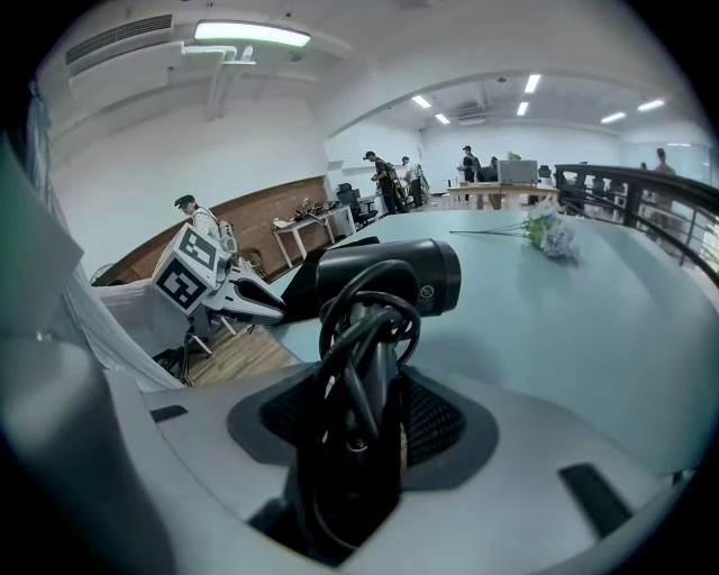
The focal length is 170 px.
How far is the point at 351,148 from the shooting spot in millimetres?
3367

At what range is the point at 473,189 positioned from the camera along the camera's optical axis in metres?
1.510

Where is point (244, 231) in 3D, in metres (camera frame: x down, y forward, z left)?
(-0.827, 2.294, 1.846)

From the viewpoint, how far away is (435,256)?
115mm

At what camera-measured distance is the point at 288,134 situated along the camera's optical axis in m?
2.255

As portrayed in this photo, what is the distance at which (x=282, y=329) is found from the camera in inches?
10.83

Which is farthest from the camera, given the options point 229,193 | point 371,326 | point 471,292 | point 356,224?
point 356,224

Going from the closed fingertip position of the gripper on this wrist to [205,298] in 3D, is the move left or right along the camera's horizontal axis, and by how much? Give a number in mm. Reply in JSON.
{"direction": "left", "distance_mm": 181}

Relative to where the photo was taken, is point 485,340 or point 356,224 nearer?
point 485,340

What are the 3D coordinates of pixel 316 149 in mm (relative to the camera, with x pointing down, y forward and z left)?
(-2586, 2705, 881)

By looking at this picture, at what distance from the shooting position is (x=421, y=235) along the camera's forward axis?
1.598 feet

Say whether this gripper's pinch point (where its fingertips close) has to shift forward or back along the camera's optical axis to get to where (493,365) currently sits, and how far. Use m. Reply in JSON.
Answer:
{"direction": "forward", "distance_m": 0.026}

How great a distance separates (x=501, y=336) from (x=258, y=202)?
3.183 m

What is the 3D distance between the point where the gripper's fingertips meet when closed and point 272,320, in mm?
196

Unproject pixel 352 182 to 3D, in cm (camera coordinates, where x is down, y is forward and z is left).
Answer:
(-240.7, 365.3, 23.6)

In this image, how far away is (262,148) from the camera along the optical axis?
6.704 ft

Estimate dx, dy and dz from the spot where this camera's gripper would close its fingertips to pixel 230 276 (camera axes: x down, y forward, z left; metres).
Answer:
(-0.064, 0.108, 0.187)

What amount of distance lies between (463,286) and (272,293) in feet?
1.034

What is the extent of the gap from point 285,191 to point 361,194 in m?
1.949

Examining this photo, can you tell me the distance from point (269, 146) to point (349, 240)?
2.943 m

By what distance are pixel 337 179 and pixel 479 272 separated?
12.108 ft

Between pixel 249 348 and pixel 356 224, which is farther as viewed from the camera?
pixel 356 224

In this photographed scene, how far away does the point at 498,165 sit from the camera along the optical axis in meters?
1.283

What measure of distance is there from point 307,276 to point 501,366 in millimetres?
403

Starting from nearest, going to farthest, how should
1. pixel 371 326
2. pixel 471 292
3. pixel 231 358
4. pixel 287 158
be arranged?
1. pixel 371 326
2. pixel 471 292
3. pixel 231 358
4. pixel 287 158

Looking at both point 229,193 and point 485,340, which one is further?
point 229,193

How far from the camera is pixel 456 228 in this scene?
0.474m
